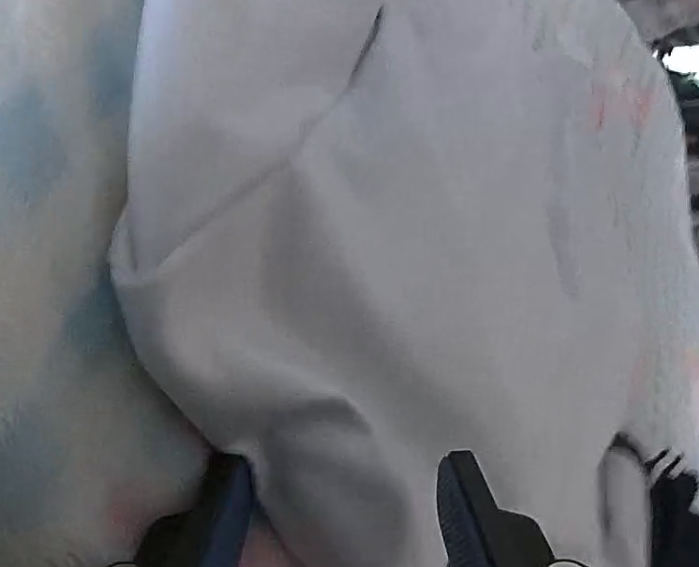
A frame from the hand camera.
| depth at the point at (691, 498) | 18 inches. |
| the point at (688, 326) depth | 31 inches. |
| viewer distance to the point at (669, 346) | 28 inches. |
